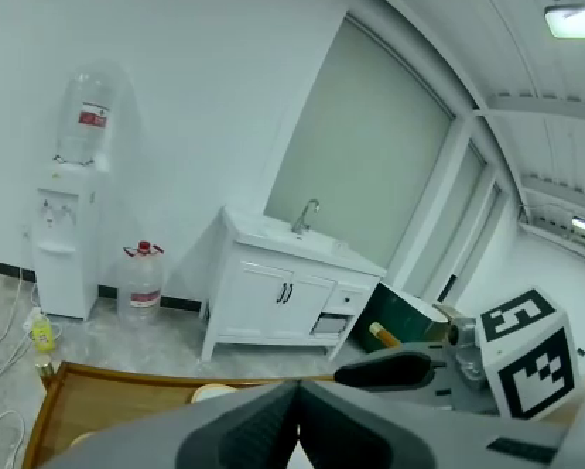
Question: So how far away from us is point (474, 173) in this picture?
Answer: 2.300 m

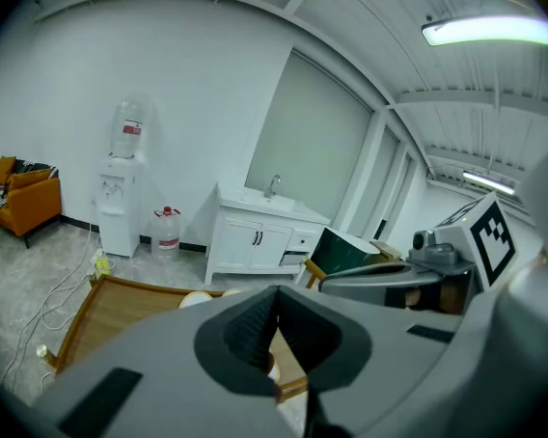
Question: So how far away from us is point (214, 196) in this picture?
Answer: 1.349 m

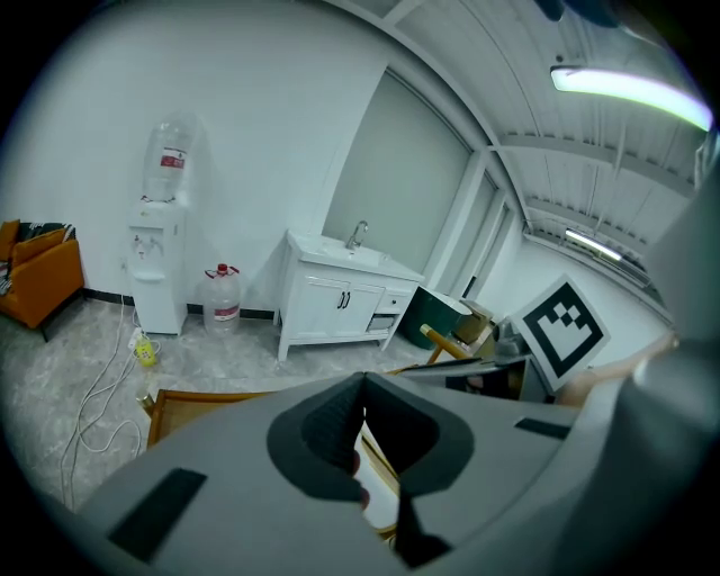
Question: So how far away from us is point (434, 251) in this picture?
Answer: 2.144 m

